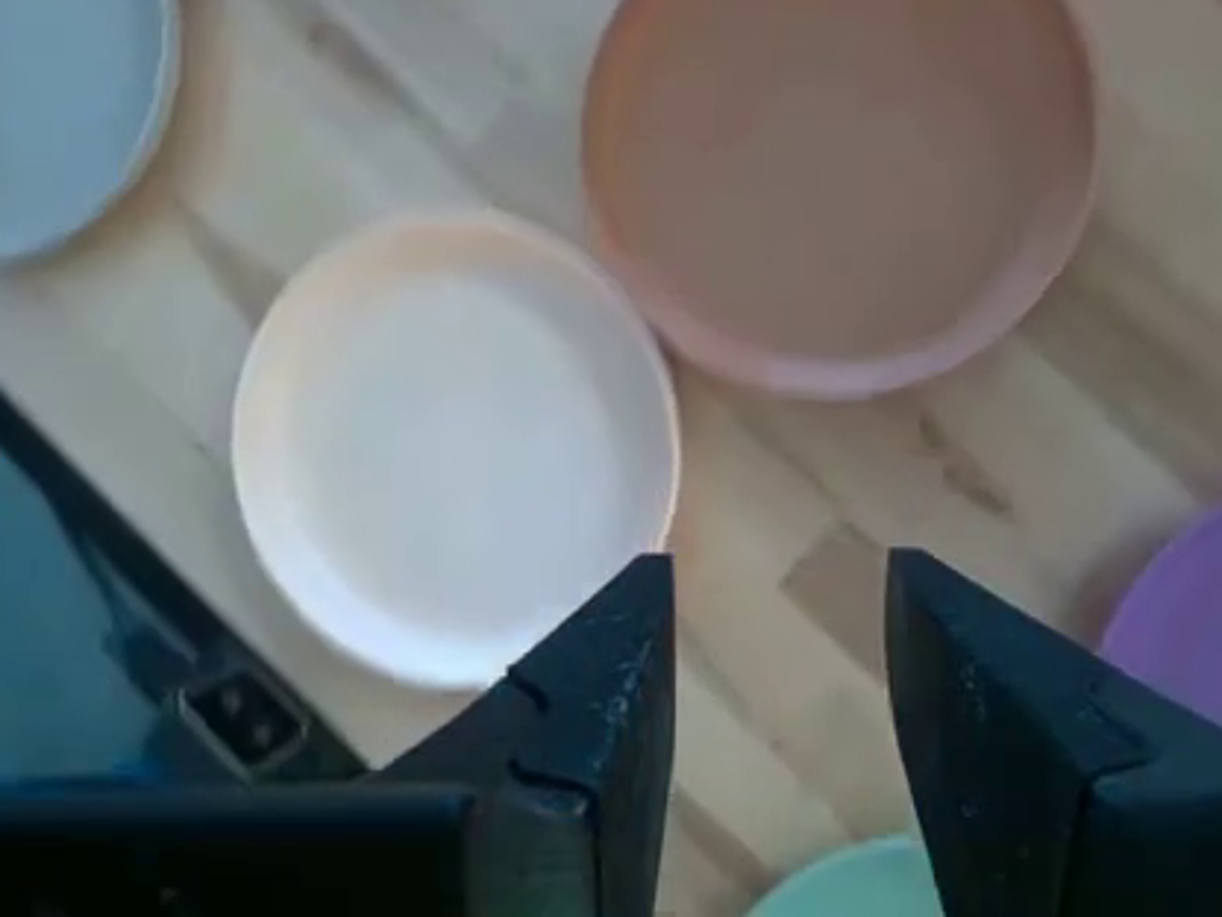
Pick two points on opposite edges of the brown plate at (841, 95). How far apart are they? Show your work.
Actual size ≈ 18.7 cm
Opposite edges: (583, 149), (1094, 149)
Apparent size = 1094 − 583 = 511 px
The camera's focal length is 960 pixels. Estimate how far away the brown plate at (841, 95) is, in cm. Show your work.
Distance from the camera = focal length × actual size / apparent size = 960 × 18.7 / 511 = 35.1 cm
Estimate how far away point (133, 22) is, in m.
0.410
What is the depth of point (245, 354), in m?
0.412
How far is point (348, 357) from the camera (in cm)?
40.3
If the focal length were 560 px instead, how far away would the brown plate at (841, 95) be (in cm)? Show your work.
Distance from the camera = focal length × actual size / apparent size = 560 × 18.7 / 511 = 20.5 cm
